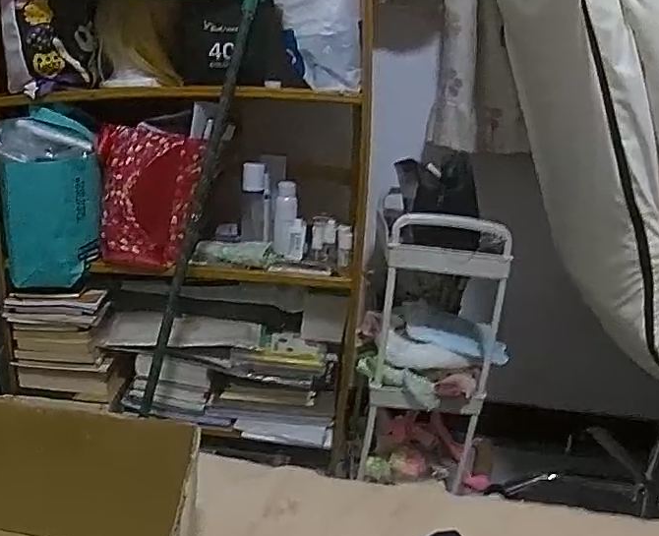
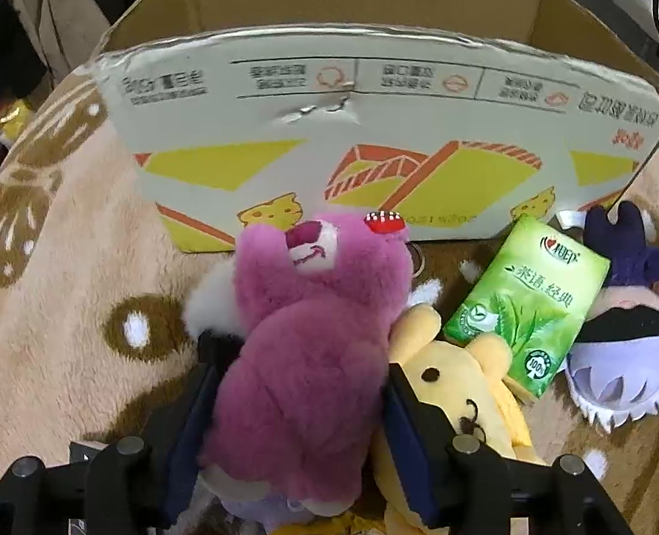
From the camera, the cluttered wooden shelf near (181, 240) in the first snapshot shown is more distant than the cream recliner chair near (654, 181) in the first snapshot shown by 14.7in.
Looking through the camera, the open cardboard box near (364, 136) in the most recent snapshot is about 4.9in away.
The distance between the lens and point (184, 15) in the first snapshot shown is 38.5in.
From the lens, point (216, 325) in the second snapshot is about 5.1in away.
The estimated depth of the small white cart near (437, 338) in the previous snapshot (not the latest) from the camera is 40.0in.
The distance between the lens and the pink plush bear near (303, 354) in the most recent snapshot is 3.8in.
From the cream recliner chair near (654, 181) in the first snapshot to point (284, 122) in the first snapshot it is 29.7in.
